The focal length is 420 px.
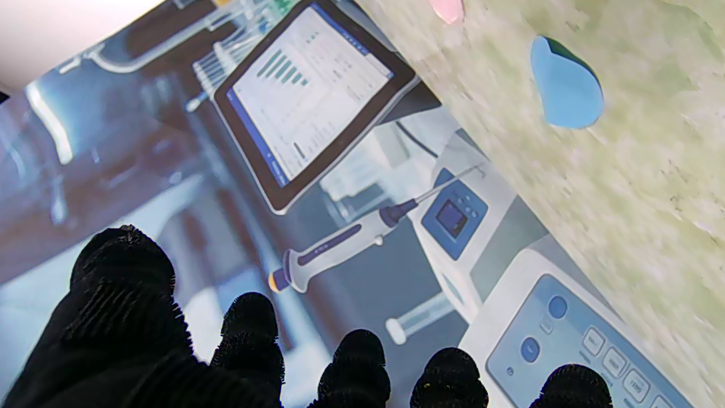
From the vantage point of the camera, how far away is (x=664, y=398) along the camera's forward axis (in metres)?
0.54

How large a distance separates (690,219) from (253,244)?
640 millimetres

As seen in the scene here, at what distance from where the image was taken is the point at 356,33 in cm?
91.4

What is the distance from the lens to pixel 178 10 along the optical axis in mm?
1085

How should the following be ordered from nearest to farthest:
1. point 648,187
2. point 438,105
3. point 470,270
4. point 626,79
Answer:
point 626,79 < point 648,187 < point 470,270 < point 438,105

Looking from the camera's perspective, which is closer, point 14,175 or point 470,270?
point 470,270

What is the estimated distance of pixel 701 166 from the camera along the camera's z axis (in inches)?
10.04

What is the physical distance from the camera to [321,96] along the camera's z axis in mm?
867

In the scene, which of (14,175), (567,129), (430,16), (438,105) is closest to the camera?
(567,129)

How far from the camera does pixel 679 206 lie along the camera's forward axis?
299 millimetres

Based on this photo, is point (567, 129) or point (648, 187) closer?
point (648, 187)

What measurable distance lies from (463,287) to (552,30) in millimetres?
420

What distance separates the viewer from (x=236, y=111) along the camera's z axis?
91.1 cm

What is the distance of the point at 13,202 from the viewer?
947mm

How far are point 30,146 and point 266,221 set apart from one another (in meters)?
0.72

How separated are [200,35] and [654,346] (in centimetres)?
109.2

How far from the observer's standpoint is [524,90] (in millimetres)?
411

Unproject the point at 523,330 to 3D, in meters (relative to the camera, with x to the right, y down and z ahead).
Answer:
(0.228, 0.180, 0.598)

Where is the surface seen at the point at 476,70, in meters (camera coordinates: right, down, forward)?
(0.127, -0.151, 0.489)

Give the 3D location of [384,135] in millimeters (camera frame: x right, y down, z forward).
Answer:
(39, -127, 793)

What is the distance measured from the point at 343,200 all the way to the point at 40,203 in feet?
2.44

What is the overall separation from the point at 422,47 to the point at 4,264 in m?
1.00

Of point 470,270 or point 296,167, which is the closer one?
point 470,270
